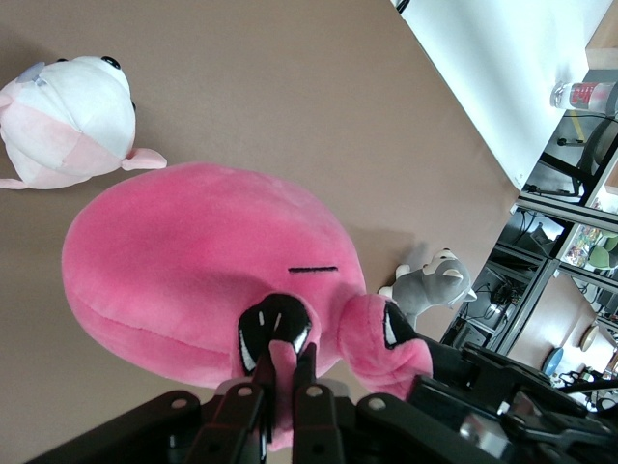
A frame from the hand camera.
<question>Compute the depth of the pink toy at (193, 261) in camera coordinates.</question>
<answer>7.5 inches</answer>
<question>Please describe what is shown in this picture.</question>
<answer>A black robotic gripper is positioned at a large pink plush toy on a tan surface, with a white and pale pink plush toy and a grey and white plush toy nearby and a cluttered workspace in the background.</answer>
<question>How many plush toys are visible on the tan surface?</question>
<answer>Three plush toys</answer>
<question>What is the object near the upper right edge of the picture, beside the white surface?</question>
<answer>A bottle with a red label</answer>
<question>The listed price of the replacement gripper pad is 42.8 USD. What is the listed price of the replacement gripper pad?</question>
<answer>42.8 USD</answer>
